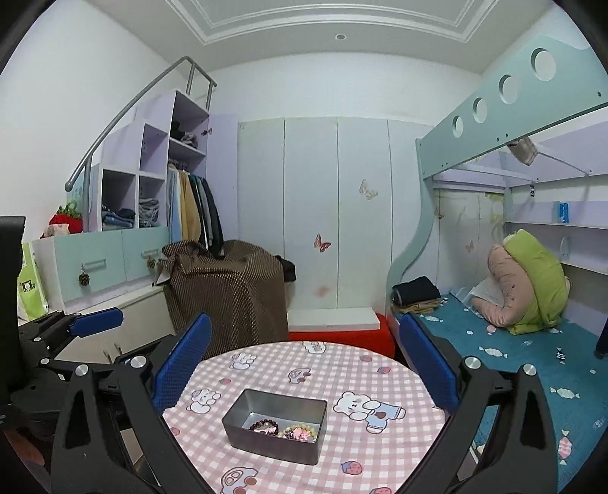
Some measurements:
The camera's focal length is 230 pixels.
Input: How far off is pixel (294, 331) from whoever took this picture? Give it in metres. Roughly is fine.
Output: roughly 1.4 m
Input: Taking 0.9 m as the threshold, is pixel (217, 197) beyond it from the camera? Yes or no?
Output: yes
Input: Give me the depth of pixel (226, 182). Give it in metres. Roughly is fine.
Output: roughly 1.6 m
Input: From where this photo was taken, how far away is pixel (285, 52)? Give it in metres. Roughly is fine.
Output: roughly 1.5 m
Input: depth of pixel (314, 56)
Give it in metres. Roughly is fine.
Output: roughly 1.5 m
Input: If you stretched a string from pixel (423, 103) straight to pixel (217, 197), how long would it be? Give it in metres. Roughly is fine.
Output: roughly 1.8 m
